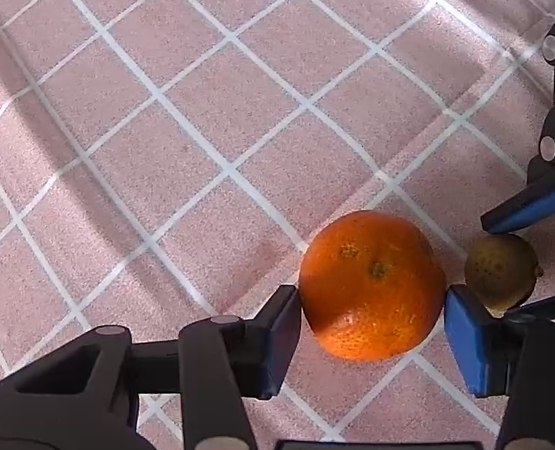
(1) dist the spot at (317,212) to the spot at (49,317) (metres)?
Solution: 0.11 m
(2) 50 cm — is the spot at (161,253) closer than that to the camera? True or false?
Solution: true
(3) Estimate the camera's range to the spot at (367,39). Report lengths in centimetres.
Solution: 20 cm
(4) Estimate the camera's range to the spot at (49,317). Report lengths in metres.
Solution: 0.18 m
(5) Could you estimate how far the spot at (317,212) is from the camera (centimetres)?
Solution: 19 cm
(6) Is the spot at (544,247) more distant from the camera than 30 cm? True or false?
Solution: false
